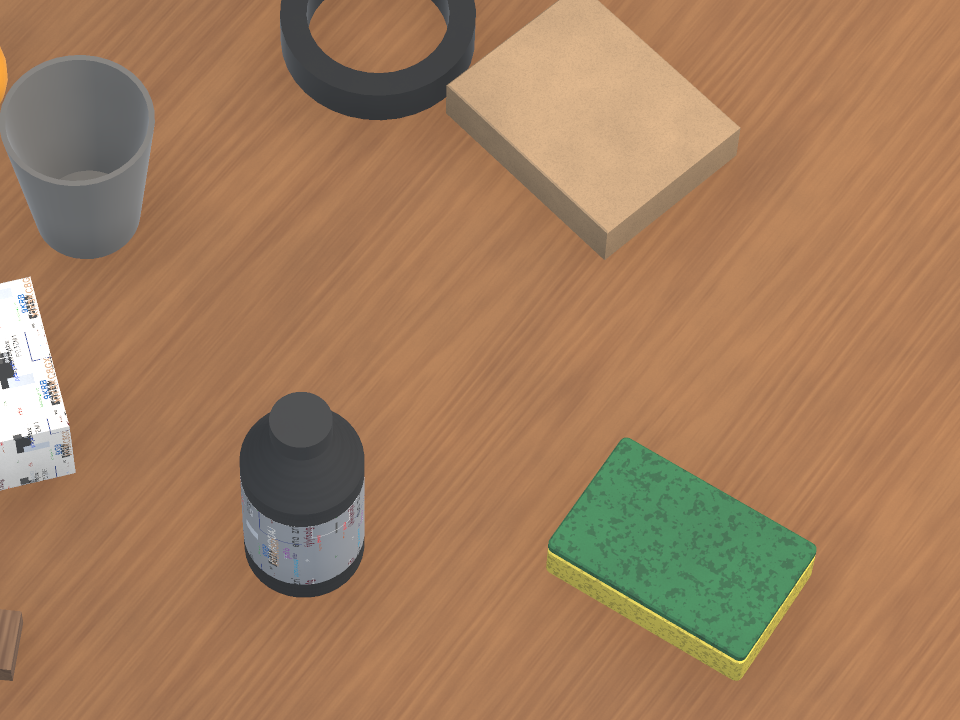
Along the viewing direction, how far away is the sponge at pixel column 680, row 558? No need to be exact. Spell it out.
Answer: One hundred ninety-seven centimetres
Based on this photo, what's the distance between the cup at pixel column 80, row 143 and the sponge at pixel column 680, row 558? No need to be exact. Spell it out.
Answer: Thirty-nine centimetres
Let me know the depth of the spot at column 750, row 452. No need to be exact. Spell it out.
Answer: Two hundred three centimetres
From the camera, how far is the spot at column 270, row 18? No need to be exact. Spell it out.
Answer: Two hundred fifteen centimetres
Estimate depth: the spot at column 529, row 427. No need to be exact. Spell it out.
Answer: Two hundred four centimetres
